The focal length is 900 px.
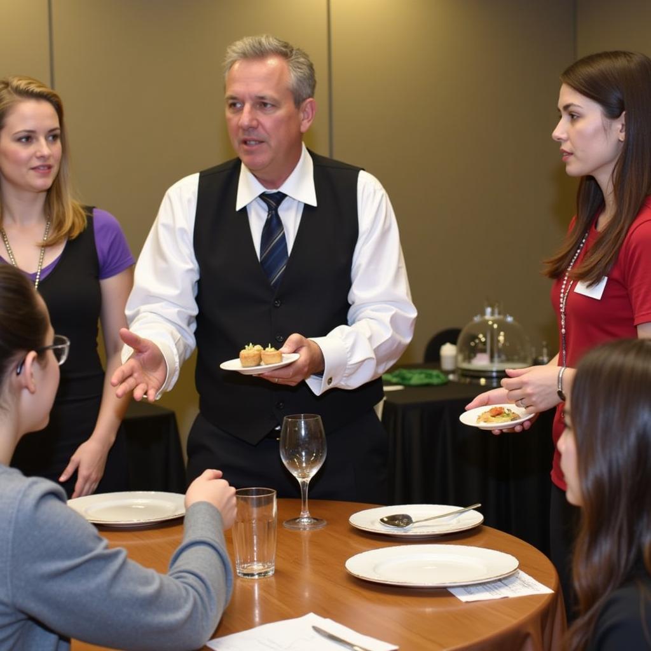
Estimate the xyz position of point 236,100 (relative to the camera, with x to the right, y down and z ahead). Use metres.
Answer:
(-0.25, -0.63, 2.51)

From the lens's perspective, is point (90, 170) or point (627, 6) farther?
point (627, 6)

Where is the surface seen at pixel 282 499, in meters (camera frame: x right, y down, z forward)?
(-0.11, 0.43, 2.21)

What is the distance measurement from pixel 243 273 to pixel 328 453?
54cm

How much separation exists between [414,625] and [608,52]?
5.13 feet

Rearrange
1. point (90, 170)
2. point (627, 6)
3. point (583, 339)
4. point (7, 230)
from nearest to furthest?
point (583, 339) < point (7, 230) < point (90, 170) < point (627, 6)

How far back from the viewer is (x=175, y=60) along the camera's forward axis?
4.80 metres

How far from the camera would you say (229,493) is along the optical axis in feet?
5.07

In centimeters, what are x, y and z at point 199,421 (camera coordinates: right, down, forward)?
(-35, 27, 252)

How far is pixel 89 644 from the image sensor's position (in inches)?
55.1

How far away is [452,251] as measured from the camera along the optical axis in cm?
583

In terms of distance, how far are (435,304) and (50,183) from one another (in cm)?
345

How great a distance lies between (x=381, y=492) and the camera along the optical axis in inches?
97.9

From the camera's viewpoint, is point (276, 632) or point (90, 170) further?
point (90, 170)

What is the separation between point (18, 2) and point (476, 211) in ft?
9.94

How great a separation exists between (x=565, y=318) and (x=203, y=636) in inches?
54.2

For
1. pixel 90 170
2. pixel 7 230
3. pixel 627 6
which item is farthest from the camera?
pixel 627 6

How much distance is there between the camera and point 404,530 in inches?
71.9

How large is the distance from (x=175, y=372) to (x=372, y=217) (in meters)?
0.70

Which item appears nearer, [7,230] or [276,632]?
[276,632]

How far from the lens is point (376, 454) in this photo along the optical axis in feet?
8.10

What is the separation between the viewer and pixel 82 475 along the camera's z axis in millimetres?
2475

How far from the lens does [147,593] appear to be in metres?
1.23
